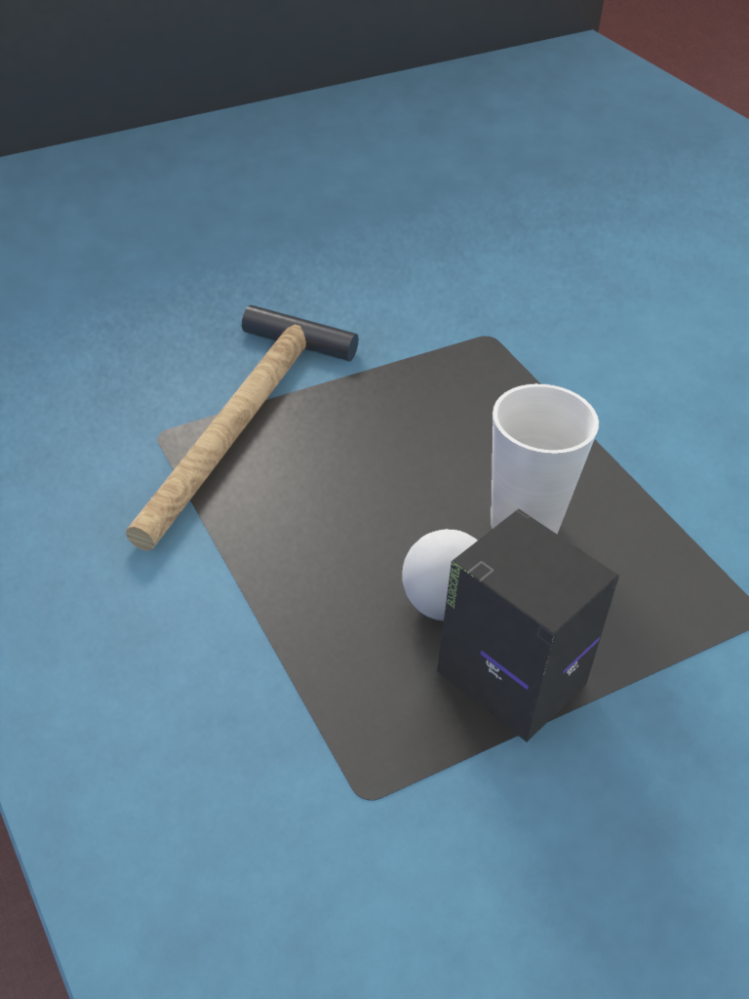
[request] Guess how far the box seen at [523, 621] is from the lens. Use m. Use a full sentence.
[reply] From the viewpoint of this photo, the box seen at [523, 621] is 0.652 m away.
[request] Does the gap between the lens and the hammer seen at [238, 413] exceed 0.63 m?
[reply] Yes.
[request] How far off is the cup seen at [533, 468] from whoever took this picture in m? Use a full sentence.
[reply] The depth of the cup seen at [533, 468] is 0.770 m.
[request] Estimate the distance from the camera to pixel [219, 440]. Use m. Use a full sentence.
[reply] From the look of it, pixel [219, 440] is 0.890 m from the camera.
[request] Estimate the camera's range to pixel [39, 871]. Use m. Use a full sentence.
[reply] Along the camera's viewing axis, pixel [39, 871] is 0.645 m out.
